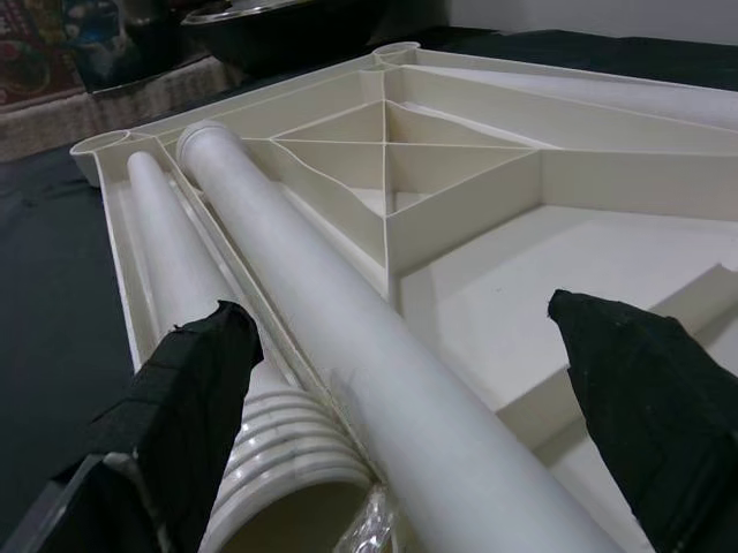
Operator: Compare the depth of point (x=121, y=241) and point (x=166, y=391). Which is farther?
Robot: Point (x=121, y=241).
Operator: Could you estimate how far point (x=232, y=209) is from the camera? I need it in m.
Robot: 0.230 m.
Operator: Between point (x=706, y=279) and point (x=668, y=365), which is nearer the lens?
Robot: Point (x=668, y=365).
